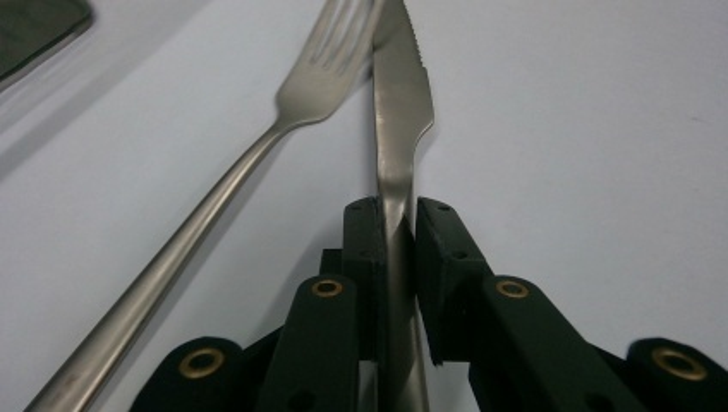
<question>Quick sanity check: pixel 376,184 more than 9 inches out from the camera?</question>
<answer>no</answer>
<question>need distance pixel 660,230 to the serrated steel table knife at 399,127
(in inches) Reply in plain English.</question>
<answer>Best guess: 3.7 inches.</answer>
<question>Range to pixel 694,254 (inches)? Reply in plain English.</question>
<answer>That's 4.7 inches.</answer>
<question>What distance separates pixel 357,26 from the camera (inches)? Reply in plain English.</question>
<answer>About 5.9 inches.</answer>
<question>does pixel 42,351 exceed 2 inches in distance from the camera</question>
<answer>yes</answer>
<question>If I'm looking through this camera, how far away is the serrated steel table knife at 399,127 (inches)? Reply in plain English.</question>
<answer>It's 4.8 inches away.</answer>
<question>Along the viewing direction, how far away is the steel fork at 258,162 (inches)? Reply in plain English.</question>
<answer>Close to 5.0 inches.</answer>
